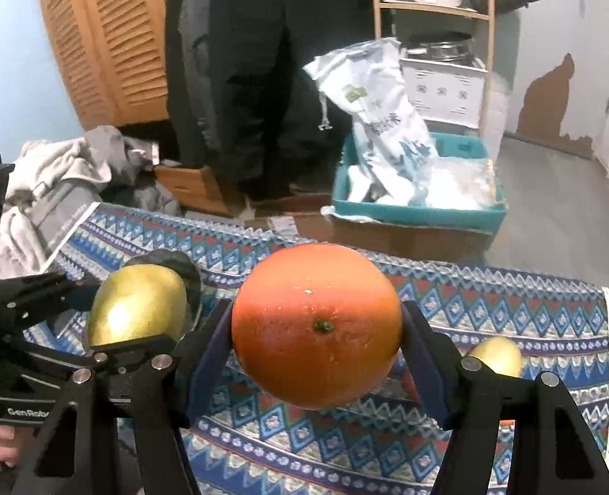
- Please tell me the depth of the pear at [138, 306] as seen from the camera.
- 147 millimetres, roughly.
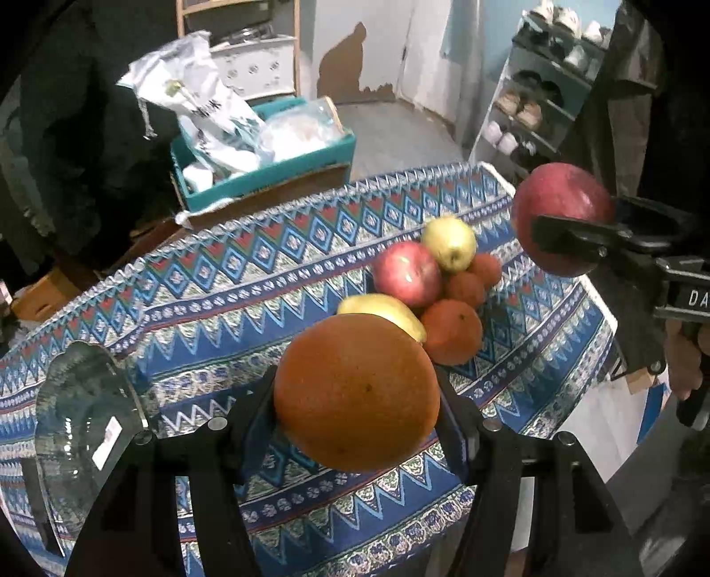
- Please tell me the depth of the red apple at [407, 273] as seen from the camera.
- 249 millimetres, roughly.
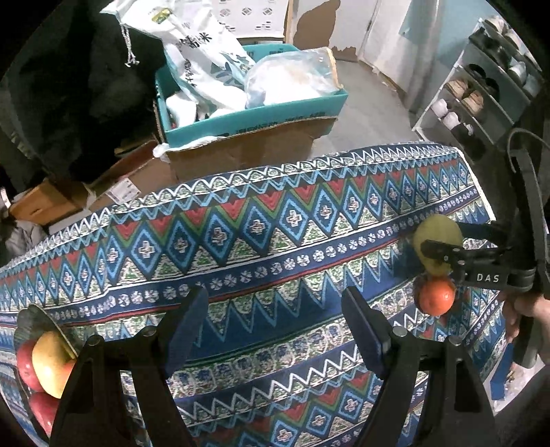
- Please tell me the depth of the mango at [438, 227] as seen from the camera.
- 179 millimetres, roughly.
